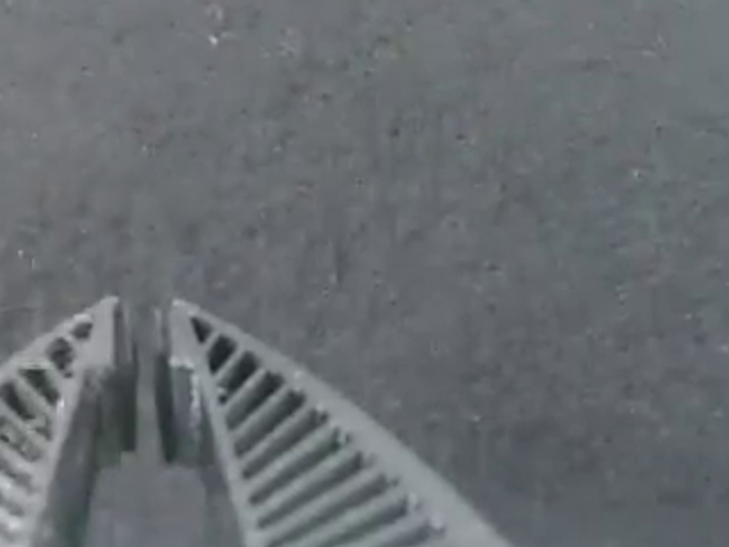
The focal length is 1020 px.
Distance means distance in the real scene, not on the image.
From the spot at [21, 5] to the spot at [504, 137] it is 5 inches.
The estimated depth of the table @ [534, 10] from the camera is 10 inches.
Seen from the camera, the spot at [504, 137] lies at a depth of 9 inches.
